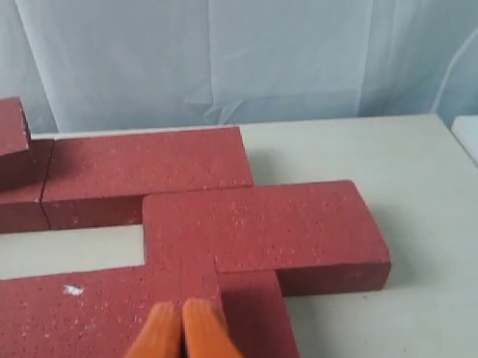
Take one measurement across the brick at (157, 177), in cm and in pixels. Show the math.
Actual size ≈ 23.4 cm
Edge pixels: (46, 185), (250, 171)
Size in pixels = √((250 − 46)² + (185 − 171)²) = 204 px
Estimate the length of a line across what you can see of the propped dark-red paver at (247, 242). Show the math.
Actual size ≈ 23.2 cm
Edge pixels: (146, 249), (379, 234)
Size in pixels = √((379 − 146)² + (249 − 234)²) = 233 px
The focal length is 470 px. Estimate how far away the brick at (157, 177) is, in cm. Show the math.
Distance = focal length × actual size ÷ size in pixels = 470 × 23.4 ÷ 204 = 53.9 cm
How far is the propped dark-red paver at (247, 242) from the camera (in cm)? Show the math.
Distance = focal length × actual size ÷ size in pixels = 470 × 23.2 ÷ 233 = 46.8 cm
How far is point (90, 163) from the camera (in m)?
0.569
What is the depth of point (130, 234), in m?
0.552
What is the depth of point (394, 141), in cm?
65.8
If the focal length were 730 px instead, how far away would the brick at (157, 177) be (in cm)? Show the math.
Distance = focal length × actual size ÷ size in pixels = 730 × 23.4 ÷ 204 = 83.7 cm
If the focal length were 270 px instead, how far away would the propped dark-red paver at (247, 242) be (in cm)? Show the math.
Distance = focal length × actual size ÷ size in pixels = 270 × 23.2 ÷ 233 = 26.9 cm
